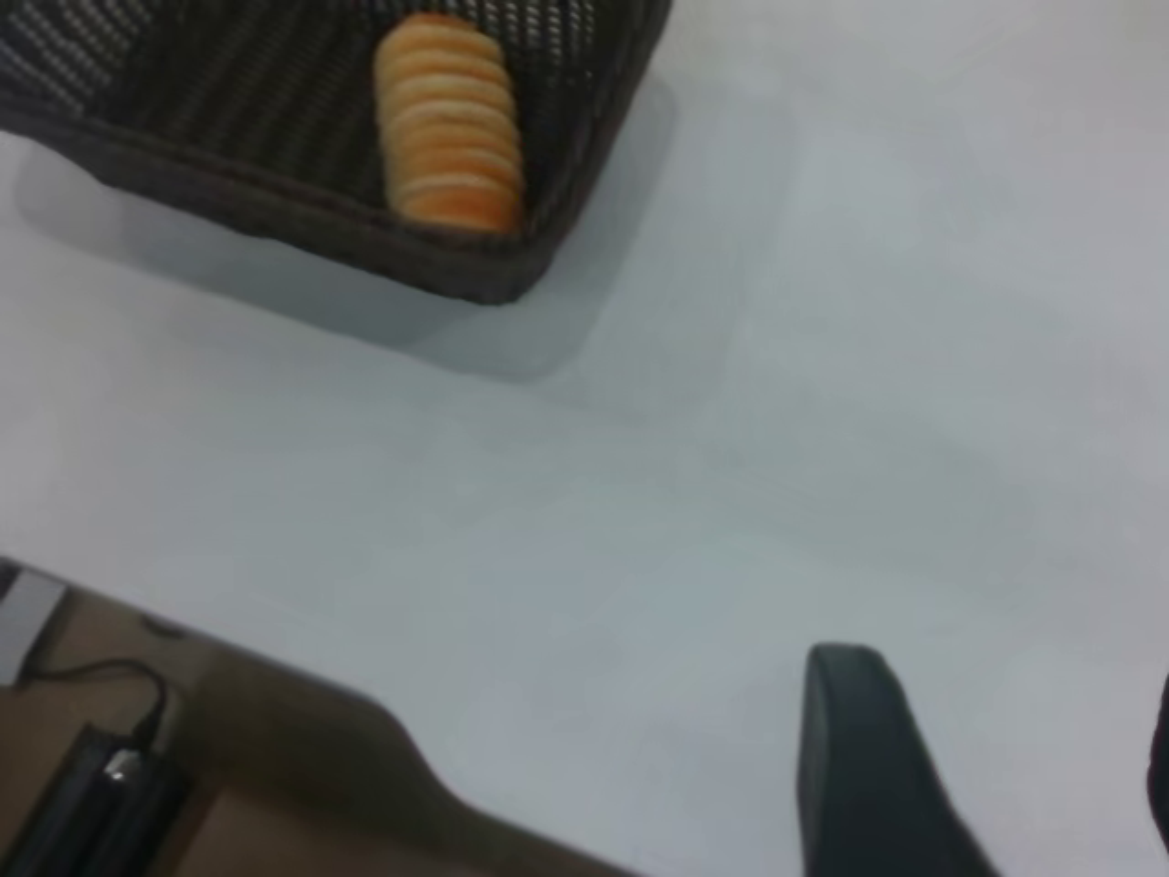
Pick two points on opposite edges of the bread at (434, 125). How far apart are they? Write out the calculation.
Actual size: about 6.2 cm
Edge pixels: (381, 130), (515, 118)
Size in the image = sqrt((515 - 381)^2 + (130 - 118)^2) = 135 px
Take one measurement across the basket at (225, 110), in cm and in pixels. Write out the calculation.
Actual size: about 24.0 cm
Edge pixels: (55, 151), (609, 151)
Size in the image = 609 - 55 = 554 px
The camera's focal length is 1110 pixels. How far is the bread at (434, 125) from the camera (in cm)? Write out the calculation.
Distance = focal length * actual size / size in the image = 1110 * 6.2 / 135 = 51.0 cm
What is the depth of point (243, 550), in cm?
48.0
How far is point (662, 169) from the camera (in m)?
0.56
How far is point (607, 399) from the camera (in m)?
0.51
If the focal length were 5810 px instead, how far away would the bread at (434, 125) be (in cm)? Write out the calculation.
Distance = focal length * actual size / size in the image = 5810 * 6.2 / 135 = 266.8 cm
